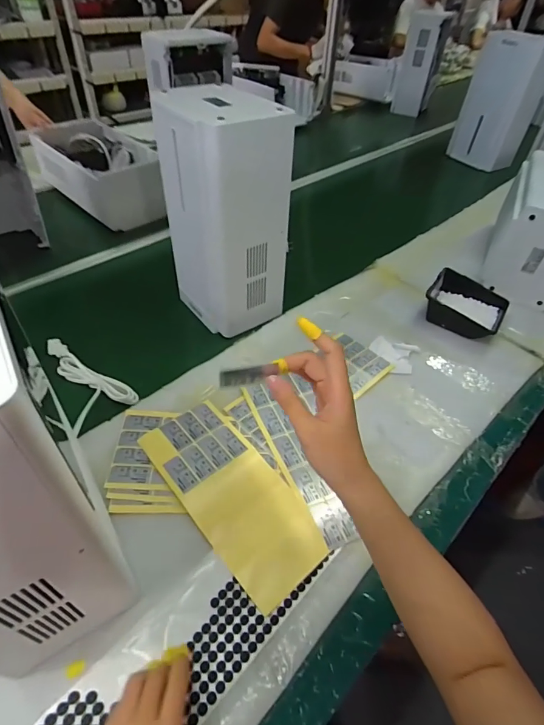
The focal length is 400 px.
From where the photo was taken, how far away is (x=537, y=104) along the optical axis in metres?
1.310

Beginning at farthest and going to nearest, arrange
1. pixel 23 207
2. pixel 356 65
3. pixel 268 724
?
pixel 356 65 > pixel 23 207 > pixel 268 724

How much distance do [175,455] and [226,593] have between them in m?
0.182

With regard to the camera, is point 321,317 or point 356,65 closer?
point 321,317

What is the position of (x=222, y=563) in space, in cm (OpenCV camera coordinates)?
(-5.7, 23.0, 46.2)

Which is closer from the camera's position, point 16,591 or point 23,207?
point 16,591

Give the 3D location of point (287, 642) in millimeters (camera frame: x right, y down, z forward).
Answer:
(16, 290, 416)

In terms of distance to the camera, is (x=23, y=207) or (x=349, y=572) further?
(x=23, y=207)

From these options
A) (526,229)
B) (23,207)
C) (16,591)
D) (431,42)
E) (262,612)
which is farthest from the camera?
(431,42)

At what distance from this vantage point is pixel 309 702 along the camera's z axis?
1.278 ft

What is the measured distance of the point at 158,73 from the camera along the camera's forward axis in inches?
39.57

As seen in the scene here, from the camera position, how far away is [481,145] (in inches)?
52.65

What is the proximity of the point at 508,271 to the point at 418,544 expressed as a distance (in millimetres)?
688

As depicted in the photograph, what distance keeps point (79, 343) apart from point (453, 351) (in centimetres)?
67.7

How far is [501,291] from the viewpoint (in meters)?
0.835

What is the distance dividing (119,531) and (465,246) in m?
0.922

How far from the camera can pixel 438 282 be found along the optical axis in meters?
0.786

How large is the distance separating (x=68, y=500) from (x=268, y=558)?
0.290m

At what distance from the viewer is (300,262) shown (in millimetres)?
2426

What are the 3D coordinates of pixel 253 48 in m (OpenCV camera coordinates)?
(-0.089, -1.504, 1.932)

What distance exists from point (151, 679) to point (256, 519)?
18.8 centimetres

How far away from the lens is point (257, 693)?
388mm

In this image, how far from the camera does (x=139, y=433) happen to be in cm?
57.0
